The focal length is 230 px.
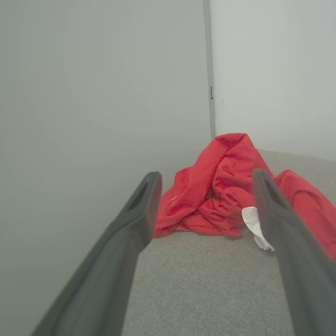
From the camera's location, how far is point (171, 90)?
2.089ft

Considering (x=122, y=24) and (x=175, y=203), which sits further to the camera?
(x=122, y=24)

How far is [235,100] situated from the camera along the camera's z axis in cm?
74.9

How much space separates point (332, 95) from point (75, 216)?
2.278ft

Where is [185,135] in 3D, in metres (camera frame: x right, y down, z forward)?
(0.054, -0.102, 0.725)

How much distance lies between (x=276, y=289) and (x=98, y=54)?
1.633 ft

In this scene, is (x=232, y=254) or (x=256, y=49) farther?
(x=256, y=49)

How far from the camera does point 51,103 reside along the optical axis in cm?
44.2

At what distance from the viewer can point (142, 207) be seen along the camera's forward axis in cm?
8.7

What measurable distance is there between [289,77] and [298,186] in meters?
0.487

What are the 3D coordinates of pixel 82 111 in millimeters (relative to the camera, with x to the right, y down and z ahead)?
(-163, -110, 485)

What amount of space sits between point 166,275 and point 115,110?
1.239ft

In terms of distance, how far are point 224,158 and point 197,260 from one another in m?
0.153

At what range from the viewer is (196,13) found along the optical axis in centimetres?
62.8

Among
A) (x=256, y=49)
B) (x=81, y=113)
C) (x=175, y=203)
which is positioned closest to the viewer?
(x=175, y=203)

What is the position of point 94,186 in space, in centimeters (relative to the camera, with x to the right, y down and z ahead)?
(-15.6, 4.0, 54.5)

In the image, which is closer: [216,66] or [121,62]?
[121,62]

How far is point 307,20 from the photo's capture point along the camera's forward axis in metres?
0.507

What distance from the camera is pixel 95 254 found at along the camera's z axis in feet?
0.237

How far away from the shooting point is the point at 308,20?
505 mm

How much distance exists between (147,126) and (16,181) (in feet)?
0.954

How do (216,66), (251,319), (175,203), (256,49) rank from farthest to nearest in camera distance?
(216,66) → (256,49) → (175,203) → (251,319)

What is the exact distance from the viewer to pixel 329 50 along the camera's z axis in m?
0.498
